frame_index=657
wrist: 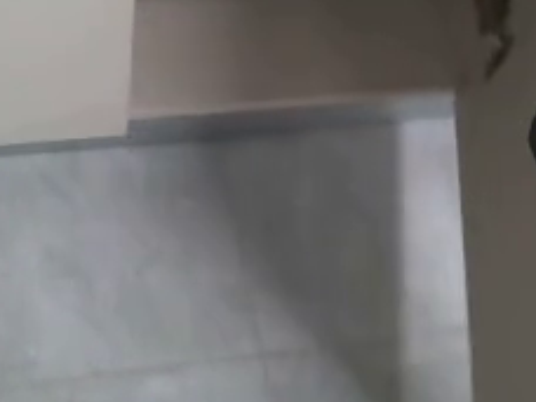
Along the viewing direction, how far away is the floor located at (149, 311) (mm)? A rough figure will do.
846 millimetres
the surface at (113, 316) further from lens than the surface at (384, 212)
no
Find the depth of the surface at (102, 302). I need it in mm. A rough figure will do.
838 millimetres
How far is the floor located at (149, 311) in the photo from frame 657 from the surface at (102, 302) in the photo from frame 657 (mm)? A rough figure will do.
53 millimetres
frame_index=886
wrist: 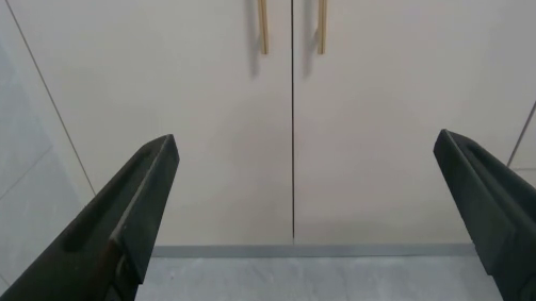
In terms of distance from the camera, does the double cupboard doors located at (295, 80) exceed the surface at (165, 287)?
no
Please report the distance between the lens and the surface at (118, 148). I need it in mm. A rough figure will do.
639 millimetres
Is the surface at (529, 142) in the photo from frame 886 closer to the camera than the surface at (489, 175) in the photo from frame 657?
yes
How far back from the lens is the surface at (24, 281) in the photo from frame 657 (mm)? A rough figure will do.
829 millimetres
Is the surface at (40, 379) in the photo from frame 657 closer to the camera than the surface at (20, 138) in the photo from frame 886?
no
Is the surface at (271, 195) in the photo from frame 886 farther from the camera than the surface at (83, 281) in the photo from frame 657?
no
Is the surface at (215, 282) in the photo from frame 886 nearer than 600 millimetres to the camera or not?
no
